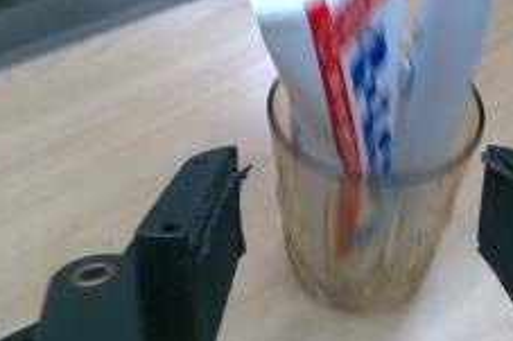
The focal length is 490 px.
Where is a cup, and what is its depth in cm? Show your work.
Location: (360, 251)
Edge pixels: (279, 194), (453, 202)
Size in the image = √((453 − 279)² + (202 − 194)²) = 174 px
Physical size ≈ 6.6 cm
Distance from the camera = focal length × physical size / size in the image = 490 × 6.6 / 174 = 18.6 cm
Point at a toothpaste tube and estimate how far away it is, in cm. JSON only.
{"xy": [351, 89], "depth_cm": 14.7}
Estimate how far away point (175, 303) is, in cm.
7.2
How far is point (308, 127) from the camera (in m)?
0.156
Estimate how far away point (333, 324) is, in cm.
22.2
